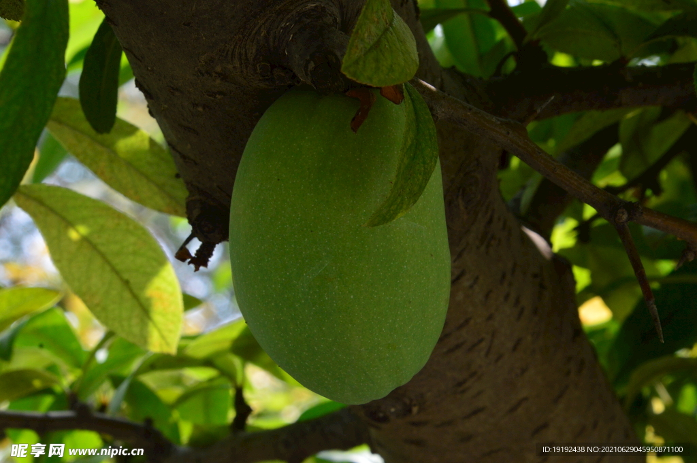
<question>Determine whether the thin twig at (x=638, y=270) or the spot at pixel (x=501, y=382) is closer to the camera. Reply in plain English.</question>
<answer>Of the thin twig at (x=638, y=270) and the spot at pixel (x=501, y=382), the shallower in depth is the thin twig at (x=638, y=270).</answer>
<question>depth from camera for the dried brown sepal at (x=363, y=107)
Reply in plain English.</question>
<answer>Relative to the camera, the dried brown sepal at (x=363, y=107) sits at a depth of 30.8 centimeters.</answer>
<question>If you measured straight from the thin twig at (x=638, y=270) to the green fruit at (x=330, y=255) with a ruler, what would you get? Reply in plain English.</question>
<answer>In the real scene, the thin twig at (x=638, y=270) and the green fruit at (x=330, y=255) are separated by 12.2 centimeters, point to point.</answer>
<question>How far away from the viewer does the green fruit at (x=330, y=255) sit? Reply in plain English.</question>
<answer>Looking through the camera, the green fruit at (x=330, y=255) is about 30.6 centimeters away.</answer>
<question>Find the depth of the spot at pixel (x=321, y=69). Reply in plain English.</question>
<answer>From the viewpoint of this photo, the spot at pixel (x=321, y=69) is 28.4 centimeters away.</answer>
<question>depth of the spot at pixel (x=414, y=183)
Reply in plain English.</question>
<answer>The spot at pixel (x=414, y=183) has a depth from the camera of 28.3 centimeters.</answer>
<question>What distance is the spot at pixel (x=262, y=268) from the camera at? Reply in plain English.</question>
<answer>In camera coordinates, the spot at pixel (x=262, y=268) has a depth of 31.5 centimeters.</answer>
